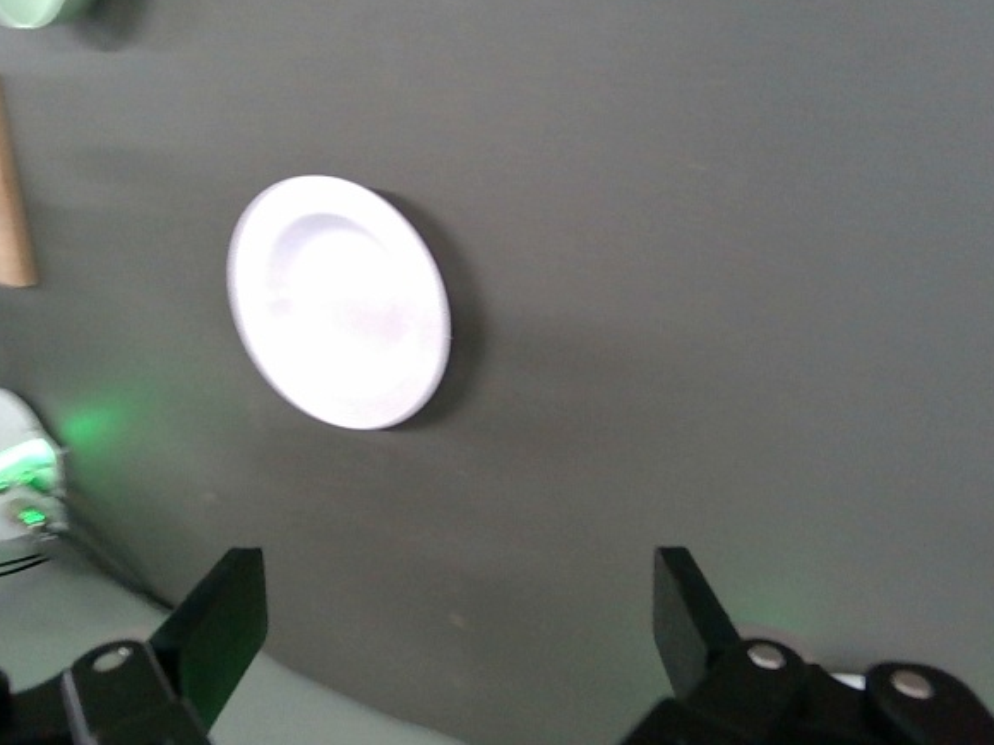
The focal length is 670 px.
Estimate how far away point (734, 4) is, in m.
0.397
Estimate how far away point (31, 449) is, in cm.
84.7
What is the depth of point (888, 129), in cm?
38.3
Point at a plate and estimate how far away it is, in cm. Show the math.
Position in the image: (338, 298)
Opposite edges: (339, 178), (339, 425)
Size in the image = 425 - 178 = 247 px
Physical size: about 21.6 cm
Distance from the camera = focal length * physical size / size in the image = 670 * 21.6 / 247 = 58.6 cm
